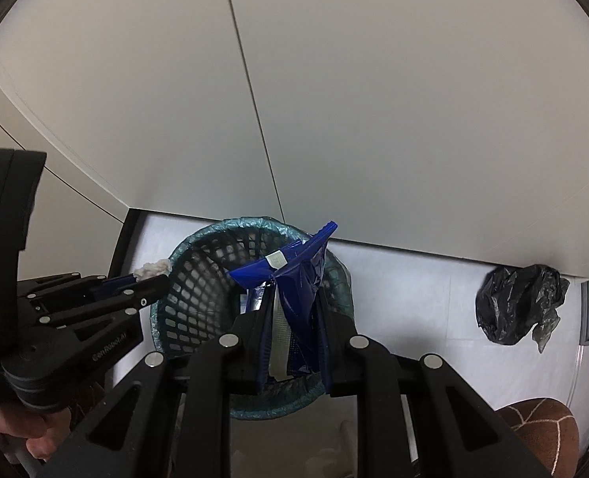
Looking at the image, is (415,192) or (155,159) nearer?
(415,192)

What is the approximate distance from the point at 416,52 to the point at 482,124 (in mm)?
86

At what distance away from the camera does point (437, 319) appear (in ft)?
1.65

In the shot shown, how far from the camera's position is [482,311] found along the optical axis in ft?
1.55

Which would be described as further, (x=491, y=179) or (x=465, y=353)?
(x=465, y=353)

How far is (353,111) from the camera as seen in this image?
6.95 inches

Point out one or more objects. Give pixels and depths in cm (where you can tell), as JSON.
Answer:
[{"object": "tissue", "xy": [151, 270], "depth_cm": 17.3}, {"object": "crumpled blue wrapper", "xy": [290, 266], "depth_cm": 11.5}, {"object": "crumpled black plastic bag", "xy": [520, 302]}]

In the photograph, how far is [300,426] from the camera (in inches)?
17.76

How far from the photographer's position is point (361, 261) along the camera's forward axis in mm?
557

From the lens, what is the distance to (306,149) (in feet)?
0.78

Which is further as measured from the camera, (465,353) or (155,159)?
(465,353)

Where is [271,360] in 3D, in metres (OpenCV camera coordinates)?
(-0.011, 0.057, 0.104)

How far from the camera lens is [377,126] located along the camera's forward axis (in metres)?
0.18

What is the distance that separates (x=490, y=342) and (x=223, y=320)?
0.70 metres

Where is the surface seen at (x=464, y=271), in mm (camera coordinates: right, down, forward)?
(450, 87, 528)

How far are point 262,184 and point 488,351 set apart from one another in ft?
2.31

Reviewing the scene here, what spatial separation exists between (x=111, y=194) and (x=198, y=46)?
1.645ft

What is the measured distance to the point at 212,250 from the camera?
1.205 ft
